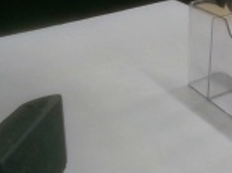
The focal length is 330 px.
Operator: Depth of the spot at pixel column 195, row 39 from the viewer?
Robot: 13.6 inches
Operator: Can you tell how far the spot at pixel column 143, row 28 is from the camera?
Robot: 21.9 inches
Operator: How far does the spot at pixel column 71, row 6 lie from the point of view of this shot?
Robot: 43.3 inches
